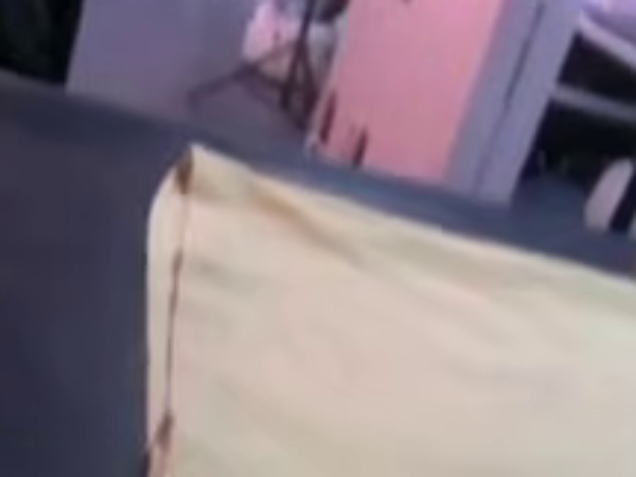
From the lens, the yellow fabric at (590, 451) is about 441 mm away.
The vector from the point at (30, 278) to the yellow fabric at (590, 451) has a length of 267 mm.
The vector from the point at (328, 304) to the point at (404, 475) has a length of 131 mm.
